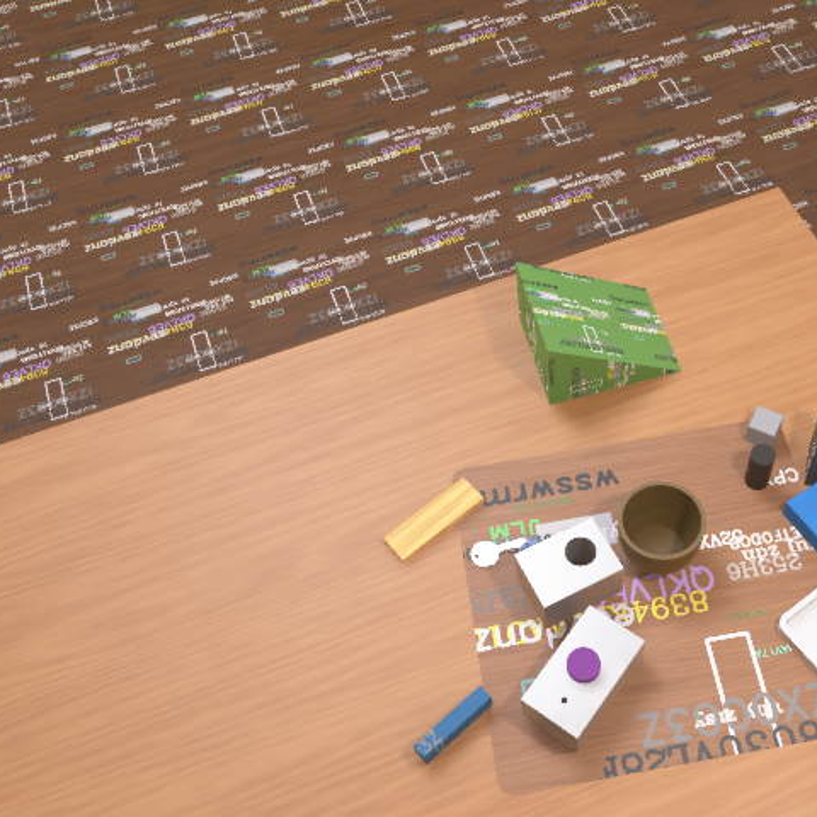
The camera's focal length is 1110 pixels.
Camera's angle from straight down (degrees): 34
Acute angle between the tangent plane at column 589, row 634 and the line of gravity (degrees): 90
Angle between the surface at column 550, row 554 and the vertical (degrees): 90
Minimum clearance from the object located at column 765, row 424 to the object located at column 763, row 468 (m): 0.022
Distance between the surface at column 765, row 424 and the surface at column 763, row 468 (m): 0.055
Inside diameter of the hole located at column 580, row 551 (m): 0.026
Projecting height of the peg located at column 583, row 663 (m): 0.008
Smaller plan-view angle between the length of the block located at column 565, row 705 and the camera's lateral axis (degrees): 51
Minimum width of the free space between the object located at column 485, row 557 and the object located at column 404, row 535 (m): 0.028
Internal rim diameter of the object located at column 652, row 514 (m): 0.064
